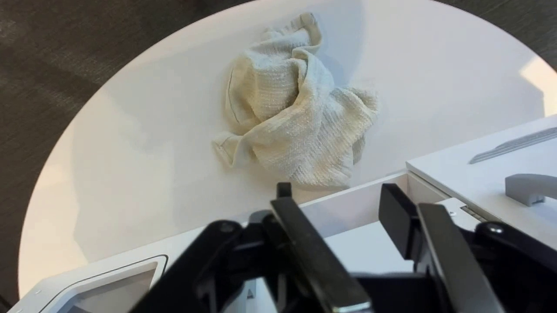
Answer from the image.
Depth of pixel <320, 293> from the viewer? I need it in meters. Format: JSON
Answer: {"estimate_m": 0.079}
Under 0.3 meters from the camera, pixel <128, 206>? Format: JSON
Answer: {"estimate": false}
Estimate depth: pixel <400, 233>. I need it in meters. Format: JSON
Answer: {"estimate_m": 0.146}
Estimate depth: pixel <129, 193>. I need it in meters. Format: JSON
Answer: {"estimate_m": 0.459}
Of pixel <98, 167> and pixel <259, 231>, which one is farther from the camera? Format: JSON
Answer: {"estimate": "pixel <98, 167>"}
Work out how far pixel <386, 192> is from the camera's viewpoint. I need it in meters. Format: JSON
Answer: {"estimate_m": 0.164}
